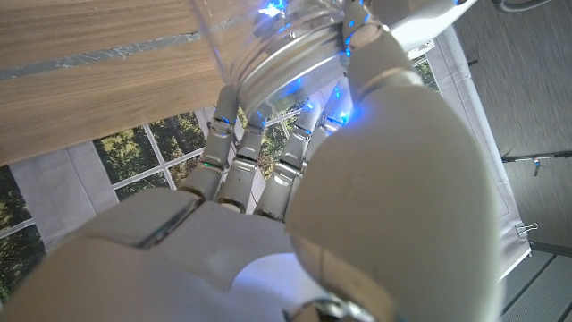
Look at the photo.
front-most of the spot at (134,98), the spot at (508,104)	The spot at (134,98).
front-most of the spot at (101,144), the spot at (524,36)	The spot at (101,144).
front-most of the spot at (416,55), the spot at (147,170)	The spot at (147,170).
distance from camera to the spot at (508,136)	1289 mm.
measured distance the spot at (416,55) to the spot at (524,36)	1045 mm.
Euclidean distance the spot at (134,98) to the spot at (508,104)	1898 mm.
